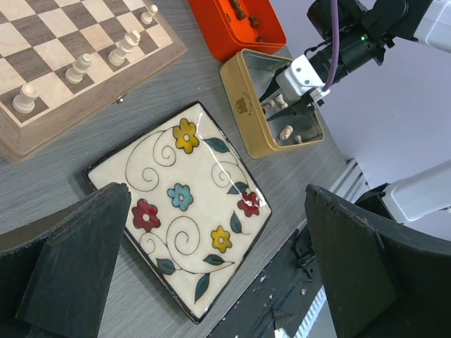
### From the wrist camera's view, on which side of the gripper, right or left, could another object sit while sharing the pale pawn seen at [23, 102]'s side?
left

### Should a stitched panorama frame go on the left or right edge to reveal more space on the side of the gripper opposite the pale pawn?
right

